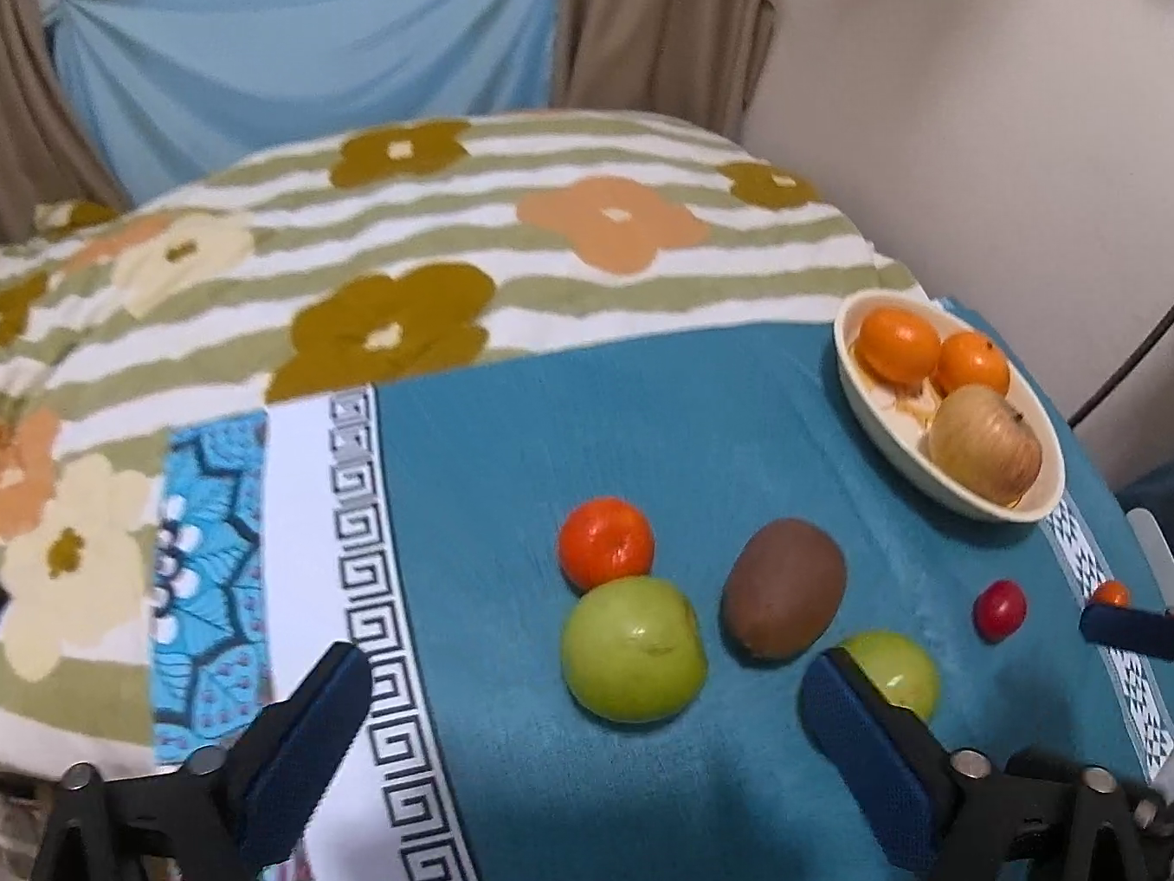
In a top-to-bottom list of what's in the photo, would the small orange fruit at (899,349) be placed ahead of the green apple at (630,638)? yes
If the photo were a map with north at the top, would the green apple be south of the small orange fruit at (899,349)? yes
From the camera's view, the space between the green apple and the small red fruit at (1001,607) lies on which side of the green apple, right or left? right
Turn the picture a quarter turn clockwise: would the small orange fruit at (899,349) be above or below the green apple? below
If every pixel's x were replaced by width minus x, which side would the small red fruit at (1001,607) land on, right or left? left
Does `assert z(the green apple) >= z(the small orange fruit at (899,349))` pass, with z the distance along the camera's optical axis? no
